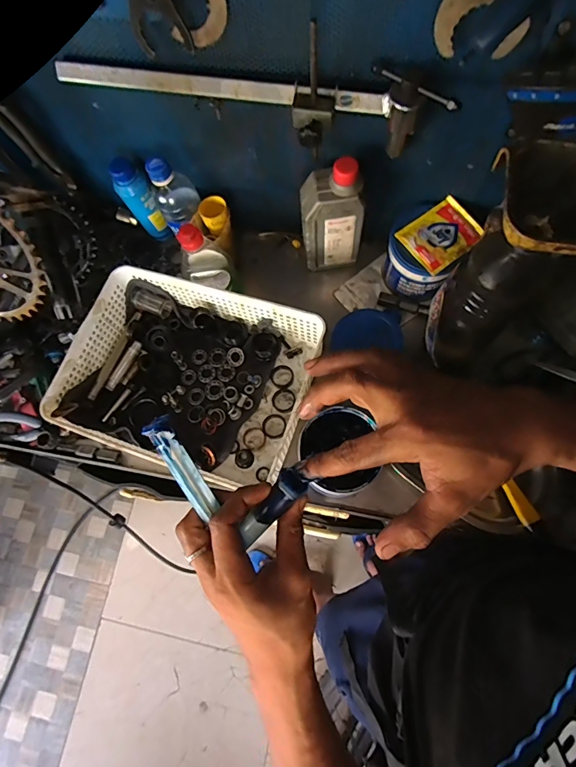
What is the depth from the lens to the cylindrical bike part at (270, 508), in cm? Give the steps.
Opposite edges: (239, 534), (302, 473)
Actual span parallel to the image plane ≈ 6.8 cm
Span in pixels = √((302 - 239)² + (534 - 473)²) = 88 px
Focal length ≈ 410 px
Distance = focal length × actual span / span in pixels = 410 × 6.8 / 88 = 31.7 cm
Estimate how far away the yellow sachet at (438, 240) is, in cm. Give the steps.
Opposite edges: (414, 259), (467, 211)
Actual span parallel to the image plane ≈ 9.6 cm
Span in pixels = √((467 - 414)² + (259 - 211)²) = 72 px
Distance = focal length × actual span / span in pixels = 410 × 9.6 / 72 = 54.7 cm
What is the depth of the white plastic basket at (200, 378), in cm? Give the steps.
Opposite edges: (58, 367), (296, 429)
Actual span parallel to the image plane ≈ 35.2 cm
Span in pixels = √((296 - 58)² + (429 - 367)²) = 246 px
Distance = focal length × actual span / span in pixels = 410 × 35.2 / 246 = 58.7 cm
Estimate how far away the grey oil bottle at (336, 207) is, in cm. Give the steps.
Opposite edges: (337, 158), (346, 265)
Actual span parallel to the image plane ≈ 15.0 cm
Span in pixels = √((346 - 337)² + (265 - 158)²) = 107 px
Distance = focal length × actual span / span in pixels = 410 × 15.0 / 107 = 57.5 cm
